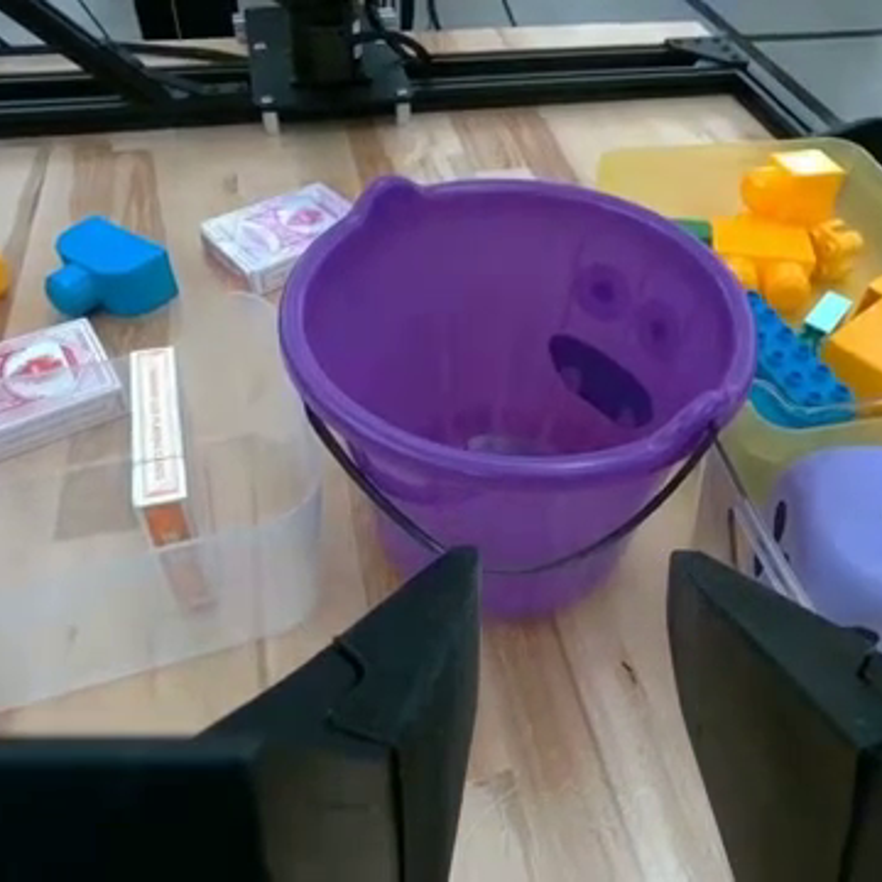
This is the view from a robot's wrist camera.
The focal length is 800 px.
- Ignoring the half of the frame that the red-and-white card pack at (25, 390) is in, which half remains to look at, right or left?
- Right.
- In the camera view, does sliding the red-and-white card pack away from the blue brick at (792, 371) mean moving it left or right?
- Left.
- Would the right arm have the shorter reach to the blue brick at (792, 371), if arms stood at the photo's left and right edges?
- Yes.
